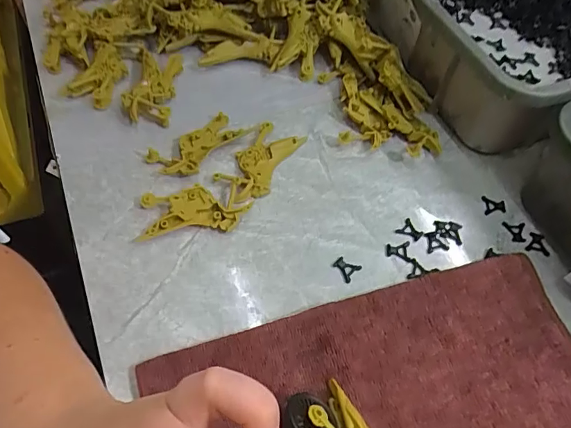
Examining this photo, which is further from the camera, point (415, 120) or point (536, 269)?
point (415, 120)

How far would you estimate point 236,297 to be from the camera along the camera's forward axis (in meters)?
0.387

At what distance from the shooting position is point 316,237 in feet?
1.405

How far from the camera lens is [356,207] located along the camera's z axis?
0.452 meters

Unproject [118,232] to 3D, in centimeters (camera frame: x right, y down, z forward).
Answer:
(-15.2, 1.7, 41.5)

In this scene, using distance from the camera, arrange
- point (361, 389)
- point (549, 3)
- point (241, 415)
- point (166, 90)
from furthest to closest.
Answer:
point (549, 3) > point (166, 90) > point (361, 389) > point (241, 415)

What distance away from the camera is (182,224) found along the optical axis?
1.379ft

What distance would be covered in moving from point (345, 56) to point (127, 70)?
258mm

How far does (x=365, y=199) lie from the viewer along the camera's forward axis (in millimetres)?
459

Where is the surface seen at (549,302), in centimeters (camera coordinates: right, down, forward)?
(22.2, 7.5, 40.3)

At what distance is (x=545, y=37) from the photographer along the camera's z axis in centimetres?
59.5

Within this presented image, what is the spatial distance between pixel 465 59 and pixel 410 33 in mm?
91

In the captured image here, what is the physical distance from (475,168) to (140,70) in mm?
403

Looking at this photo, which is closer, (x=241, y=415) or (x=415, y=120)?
(x=241, y=415)

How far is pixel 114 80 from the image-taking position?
52.6 cm

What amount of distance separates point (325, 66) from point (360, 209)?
19.2cm

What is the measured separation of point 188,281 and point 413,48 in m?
0.347

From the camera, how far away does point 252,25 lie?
22.36 inches

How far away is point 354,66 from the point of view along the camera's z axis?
53.8cm

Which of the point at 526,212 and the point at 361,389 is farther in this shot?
the point at 526,212

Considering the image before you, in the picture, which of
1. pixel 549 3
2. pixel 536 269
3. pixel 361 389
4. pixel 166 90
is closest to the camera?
pixel 361 389

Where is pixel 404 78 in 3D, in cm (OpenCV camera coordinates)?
(12.5, -14.2, 50.3)

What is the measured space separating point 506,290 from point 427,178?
0.131 metres
